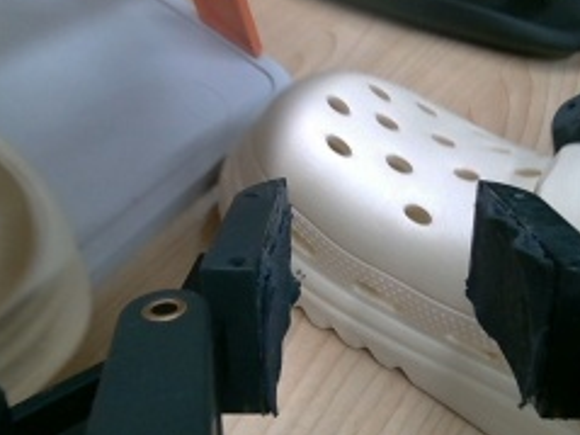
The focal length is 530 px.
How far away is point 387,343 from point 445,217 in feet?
0.17

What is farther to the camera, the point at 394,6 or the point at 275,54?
the point at 394,6

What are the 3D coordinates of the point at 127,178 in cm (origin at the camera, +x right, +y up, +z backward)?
(-6.6, 1.6, -22.0)

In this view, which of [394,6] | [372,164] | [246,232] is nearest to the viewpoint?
[246,232]

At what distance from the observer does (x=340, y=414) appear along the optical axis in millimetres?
197

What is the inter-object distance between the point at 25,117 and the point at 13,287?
115mm

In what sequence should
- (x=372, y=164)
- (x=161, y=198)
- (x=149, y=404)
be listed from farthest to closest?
(x=161, y=198) > (x=372, y=164) > (x=149, y=404)

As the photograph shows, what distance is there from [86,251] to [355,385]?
0.11 metres

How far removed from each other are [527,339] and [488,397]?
0.412 feet

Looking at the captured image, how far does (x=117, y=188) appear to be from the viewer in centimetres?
21.7

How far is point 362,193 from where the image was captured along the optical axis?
178 millimetres

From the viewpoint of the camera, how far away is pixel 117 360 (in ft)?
0.21

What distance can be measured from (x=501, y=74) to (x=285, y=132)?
0.735 feet

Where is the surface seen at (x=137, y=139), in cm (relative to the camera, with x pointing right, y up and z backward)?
(-6.5, 3.3, -23.1)

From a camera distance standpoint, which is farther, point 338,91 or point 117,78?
point 117,78

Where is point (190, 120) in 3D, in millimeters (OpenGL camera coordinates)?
(-45, 44, -244)

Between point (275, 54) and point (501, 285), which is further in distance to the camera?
point (275, 54)

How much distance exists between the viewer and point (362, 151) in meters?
0.18

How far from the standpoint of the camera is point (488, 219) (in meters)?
0.09

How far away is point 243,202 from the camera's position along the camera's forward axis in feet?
0.32

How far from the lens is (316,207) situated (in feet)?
0.60

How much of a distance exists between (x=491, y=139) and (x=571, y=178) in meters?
0.05

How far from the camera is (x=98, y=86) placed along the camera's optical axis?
0.24 m
